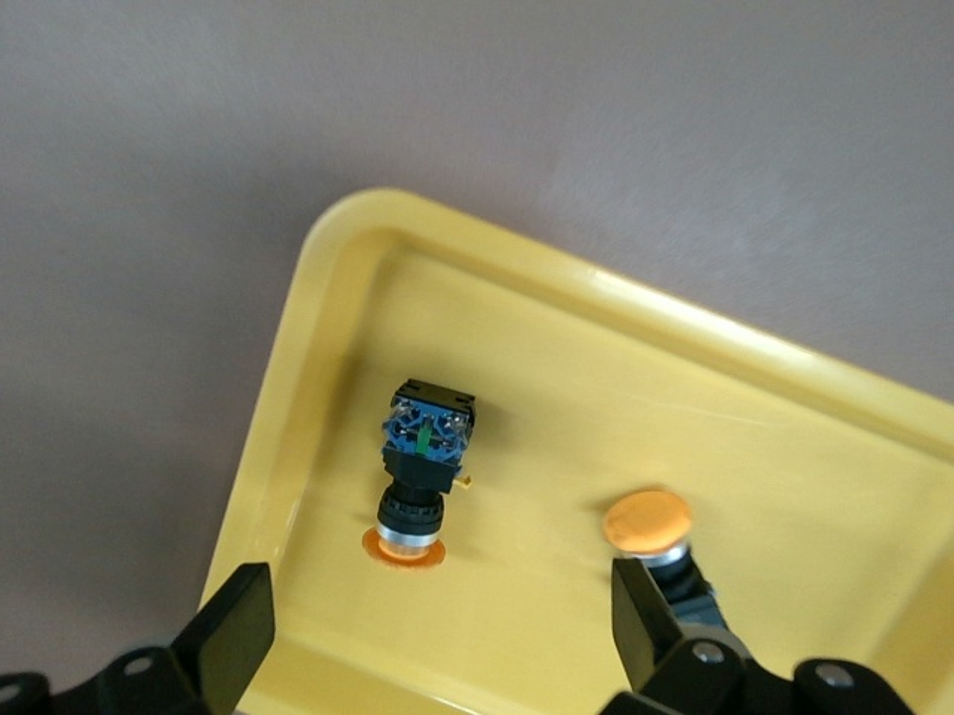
The straight-line distance between the gripper tips and the yellow-orange cap located at (x=647, y=522) is 11.3 centimetres.
The distance separating the yellow tray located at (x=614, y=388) from the fingertips is 12.8 centimetres.
